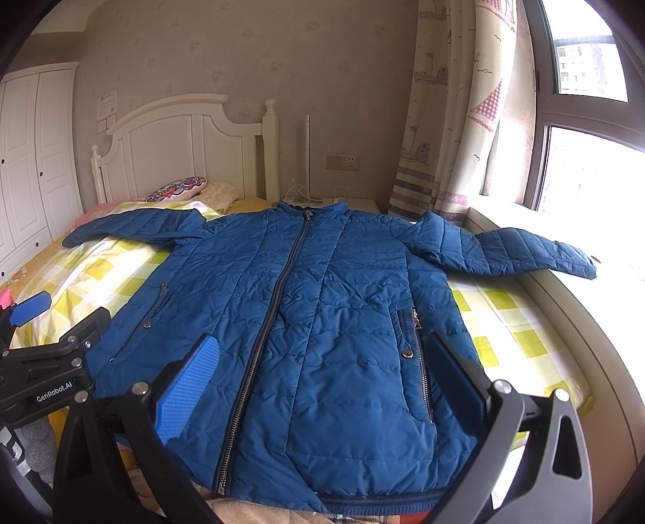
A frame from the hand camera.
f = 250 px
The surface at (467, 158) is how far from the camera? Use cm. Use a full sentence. The estimated depth of the surface at (467, 158) from the camera is 54.3 centimeters.
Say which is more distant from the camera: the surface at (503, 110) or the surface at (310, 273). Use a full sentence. When the surface at (503, 110) and the surface at (310, 273) are compared by camera distance, the farther is the surface at (503, 110).
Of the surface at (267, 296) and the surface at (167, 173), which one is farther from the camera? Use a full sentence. Comparing the surface at (167, 173) with the surface at (267, 296), the object at greater depth is the surface at (167, 173).
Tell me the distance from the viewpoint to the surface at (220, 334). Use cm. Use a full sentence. The surface at (220, 334) has a depth from the camera of 27.6 centimeters.
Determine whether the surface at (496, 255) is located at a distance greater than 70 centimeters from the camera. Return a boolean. false
